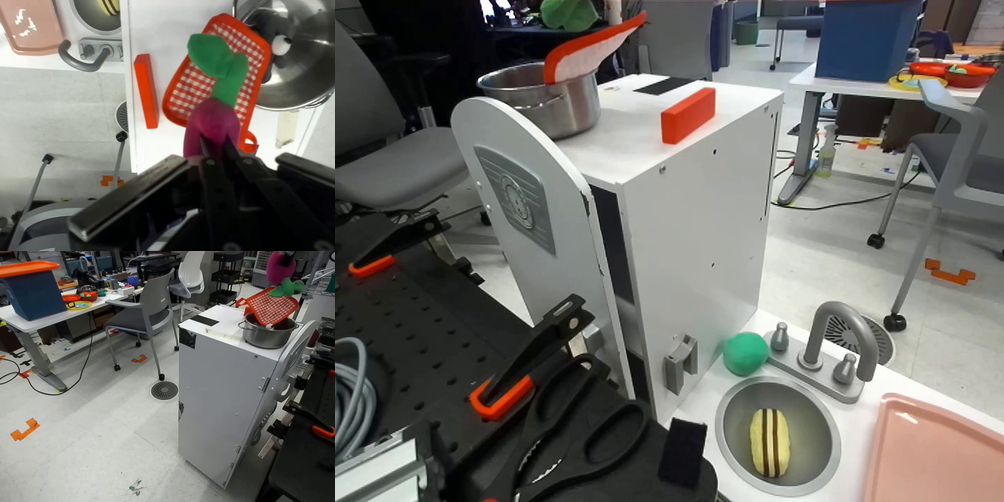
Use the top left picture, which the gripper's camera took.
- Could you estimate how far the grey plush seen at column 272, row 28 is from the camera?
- 25.2 centimeters
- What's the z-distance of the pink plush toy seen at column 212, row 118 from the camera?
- 16.4 centimeters
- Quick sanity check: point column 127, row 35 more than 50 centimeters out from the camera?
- no
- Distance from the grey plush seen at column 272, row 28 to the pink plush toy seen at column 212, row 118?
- 14.8 centimeters
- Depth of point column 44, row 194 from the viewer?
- 183.1 centimeters
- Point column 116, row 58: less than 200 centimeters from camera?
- yes
